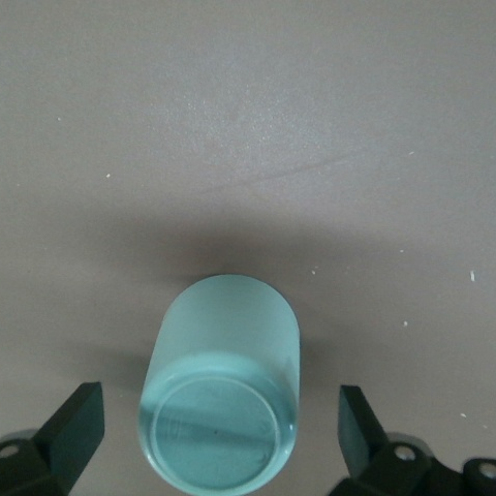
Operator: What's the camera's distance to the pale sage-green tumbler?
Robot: 132 mm
